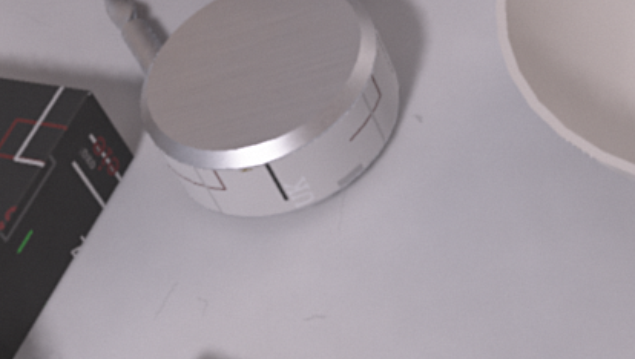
What distance separates the can at 270,98 from the surface at 457,319 (mm)? Digits only.
=> 98
What distance separates the surface at 588,118 from the surface at 227,98 (mm)? Digits only.
=> 122
What distance separates the surface at 327,95 from the surface at 144,330 (mm)? Digits only.
=> 98
What distance separates the surface at 298,189 from the surface at 0,115 (mm)? Digits only.
=> 112
From the camera, how far is the can at 270,98 (mm)? Digits only.
=> 524
How much distance separates the camera from the surface at 327,95 (mm)? Digits only.
=> 516
Distance of the surface at 0,115 from the lens (mm)? Digits only.
=> 558
